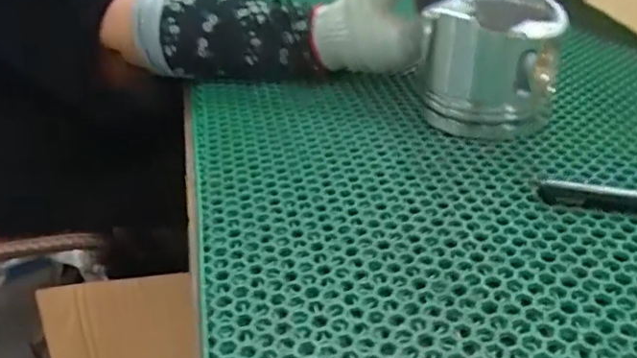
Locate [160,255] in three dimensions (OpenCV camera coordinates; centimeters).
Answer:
(-28.3, 13.8, 107.0)

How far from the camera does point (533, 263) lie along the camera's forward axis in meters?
0.348

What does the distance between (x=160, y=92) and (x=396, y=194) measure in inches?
12.35

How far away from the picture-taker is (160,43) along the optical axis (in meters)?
0.544

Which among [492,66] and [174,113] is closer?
[492,66]

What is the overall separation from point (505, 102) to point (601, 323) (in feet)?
0.660

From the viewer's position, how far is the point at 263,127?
1.699 ft

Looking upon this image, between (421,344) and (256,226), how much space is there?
0.143 metres

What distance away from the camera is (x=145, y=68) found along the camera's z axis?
0.578 metres

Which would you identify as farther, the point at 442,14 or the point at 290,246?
the point at 442,14

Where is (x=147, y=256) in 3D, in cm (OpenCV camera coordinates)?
(-30.5, 13.8, 106.4)

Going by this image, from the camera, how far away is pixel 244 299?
0.344 meters

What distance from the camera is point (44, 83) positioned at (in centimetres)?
64.9

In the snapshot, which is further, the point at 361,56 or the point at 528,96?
the point at 361,56

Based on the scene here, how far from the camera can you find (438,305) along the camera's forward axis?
12.94 inches

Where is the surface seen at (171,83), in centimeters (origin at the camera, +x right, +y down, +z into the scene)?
(-14.8, -9.5, 59.7)

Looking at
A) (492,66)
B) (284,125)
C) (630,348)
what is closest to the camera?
(630,348)

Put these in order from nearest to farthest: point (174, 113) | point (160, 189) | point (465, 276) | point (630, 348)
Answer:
point (630, 348)
point (465, 276)
point (174, 113)
point (160, 189)

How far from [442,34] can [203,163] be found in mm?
214

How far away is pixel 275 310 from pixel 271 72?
0.276m

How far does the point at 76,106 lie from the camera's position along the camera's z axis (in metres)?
0.677

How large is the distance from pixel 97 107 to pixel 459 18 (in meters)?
0.428

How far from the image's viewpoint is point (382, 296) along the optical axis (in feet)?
1.114
